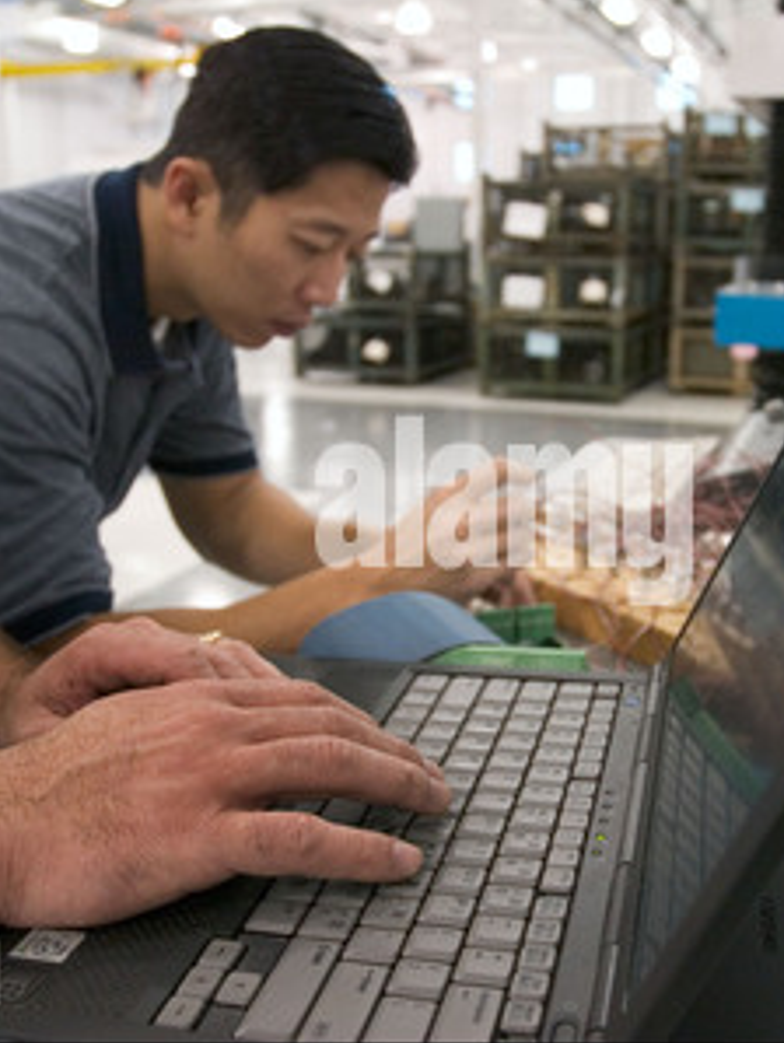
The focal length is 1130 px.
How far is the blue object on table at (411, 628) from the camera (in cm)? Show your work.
Endpoints: (300, 642), (502, 642)
Real size ≈ 17.7 cm
Apparent size = 502 − 300 = 202 px
Distance from the camera = focal length × real size ÷ apparent size = 1130 × 17.7 ÷ 202 = 99.0 cm
